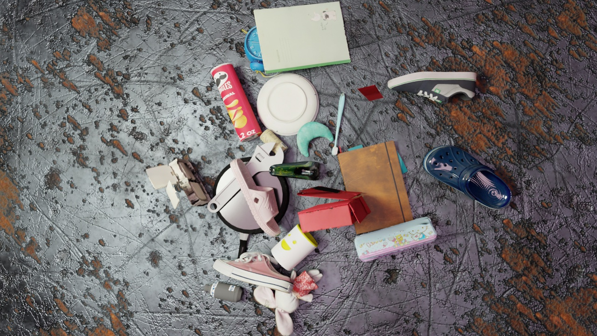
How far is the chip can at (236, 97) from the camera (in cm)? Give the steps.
Edges: (219, 64), (252, 139)
Physical size parallel to the image plane ≈ 23.3 cm
Size in pixels = √((252 - 219)² + (139 - 64)²) = 82 px
Focal length ≈ 430 px
Depth = focal length × physical size / size in pixels = 430 × 23.3 / 82 = 122.2 cm
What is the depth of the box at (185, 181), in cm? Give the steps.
Edges: (174, 158), (201, 205)
Physical size parallel to the image plane ≈ 14.8 cm
Size in pixels = √((201 - 174)² + (205 - 158)²) = 54 px
Depth = focal length × physical size / size in pixels = 430 × 14.8 / 54 = 117.9 cm
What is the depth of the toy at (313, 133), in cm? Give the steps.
Edges: (298, 149), (329, 129)
Physical size parallel to the image plane ≈ 10.4 cm
Size in pixels = √((329 - 298)² + (149 - 129)²) = 37 px
Depth = focal length × physical size / size in pixels = 430 × 10.4 / 37 = 120.9 cm
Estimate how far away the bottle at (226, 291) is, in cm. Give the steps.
Edges: (204, 286), (242, 295)
Physical size parallel to the image plane ≈ 11.2 cm
Size in pixels = √((242 - 204)² + (295 - 286)²) = 39 px
Depth = focal length × physical size / size in pixels = 430 × 11.2 / 39 = 123.5 cm
